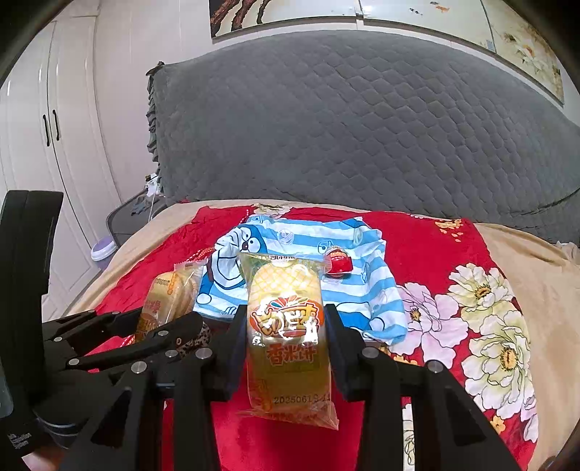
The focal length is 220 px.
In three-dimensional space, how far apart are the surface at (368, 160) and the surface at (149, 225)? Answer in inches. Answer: 28.4 inches
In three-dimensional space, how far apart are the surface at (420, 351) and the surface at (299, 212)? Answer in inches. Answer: 17.7 inches
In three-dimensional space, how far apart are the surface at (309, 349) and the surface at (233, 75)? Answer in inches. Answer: 30.2 inches
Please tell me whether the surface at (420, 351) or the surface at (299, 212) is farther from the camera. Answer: The surface at (299, 212)
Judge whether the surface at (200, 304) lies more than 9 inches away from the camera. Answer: Yes
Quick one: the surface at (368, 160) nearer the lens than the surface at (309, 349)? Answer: No
